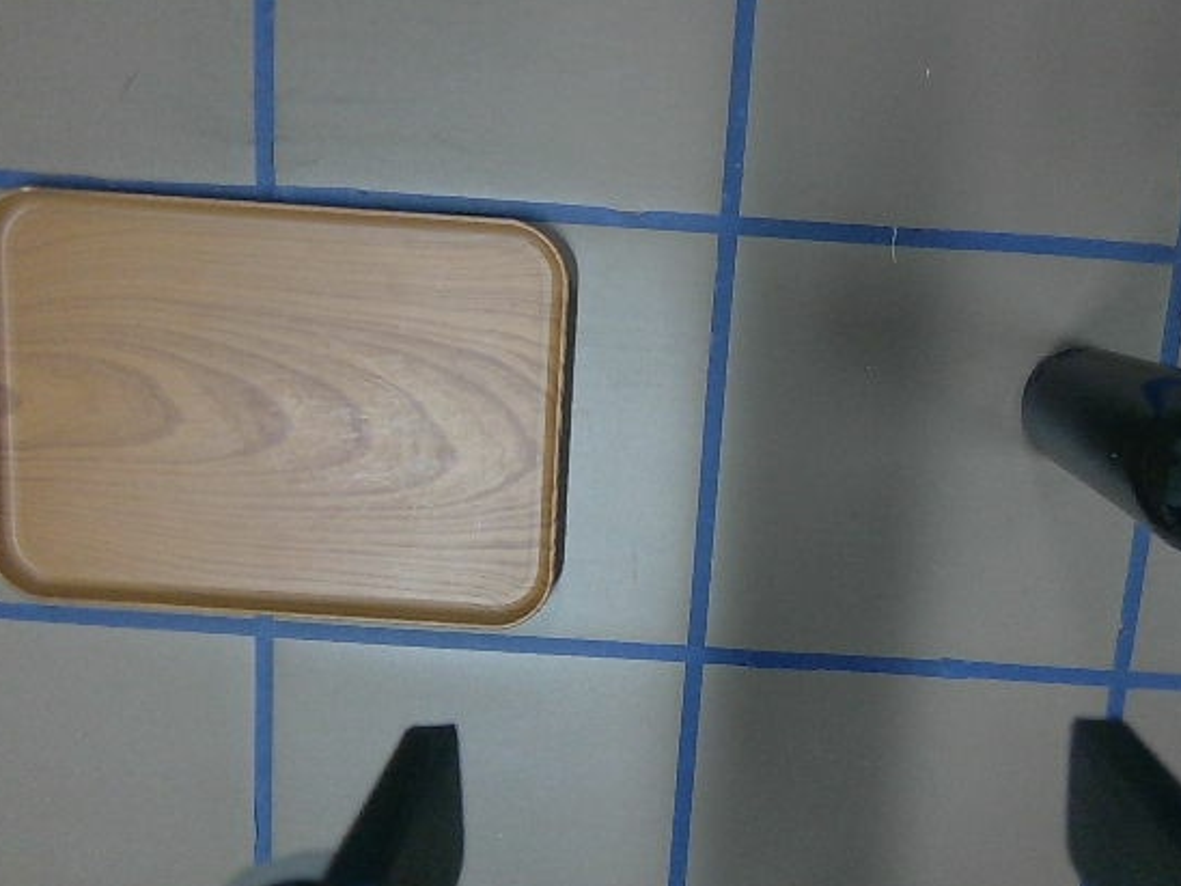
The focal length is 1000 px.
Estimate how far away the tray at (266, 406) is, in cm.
54.8
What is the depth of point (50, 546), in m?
0.546
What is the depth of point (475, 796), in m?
0.573
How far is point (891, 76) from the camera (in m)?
0.512
